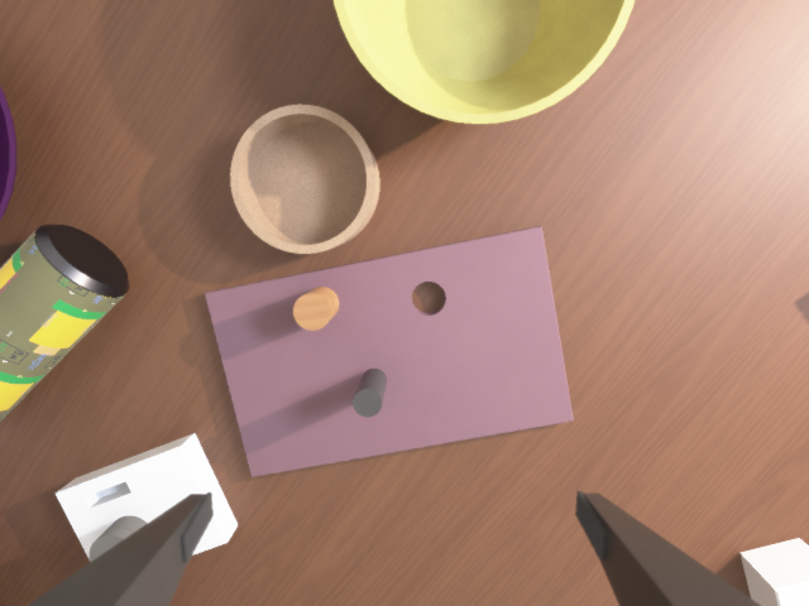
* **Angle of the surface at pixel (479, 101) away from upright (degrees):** 28 deg
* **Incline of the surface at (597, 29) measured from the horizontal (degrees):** 70 deg
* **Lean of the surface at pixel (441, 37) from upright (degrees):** 90 deg
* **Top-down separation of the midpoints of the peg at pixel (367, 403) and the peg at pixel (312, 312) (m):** 0.05 metres
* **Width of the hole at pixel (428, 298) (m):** 0.02 metres
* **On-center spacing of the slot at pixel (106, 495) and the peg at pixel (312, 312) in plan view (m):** 0.17 metres
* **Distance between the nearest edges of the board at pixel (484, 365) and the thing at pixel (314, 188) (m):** 0.01 metres
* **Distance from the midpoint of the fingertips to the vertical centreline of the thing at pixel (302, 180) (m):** 0.12 metres
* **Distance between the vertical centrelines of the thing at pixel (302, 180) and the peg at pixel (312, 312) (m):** 0.07 metres
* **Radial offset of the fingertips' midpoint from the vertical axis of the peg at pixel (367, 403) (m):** 0.02 metres
